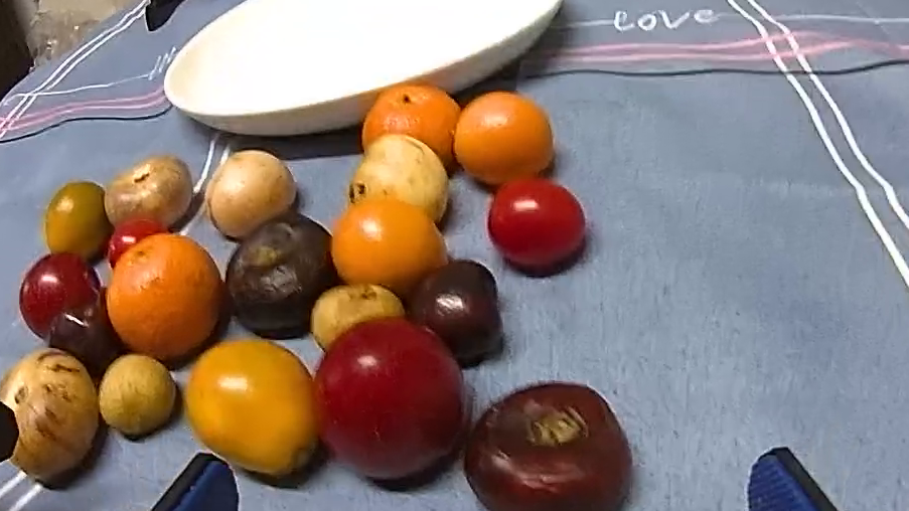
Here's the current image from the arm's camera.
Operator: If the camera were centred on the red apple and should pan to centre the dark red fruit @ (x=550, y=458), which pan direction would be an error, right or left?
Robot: Left
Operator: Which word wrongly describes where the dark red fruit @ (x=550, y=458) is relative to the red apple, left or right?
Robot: Left
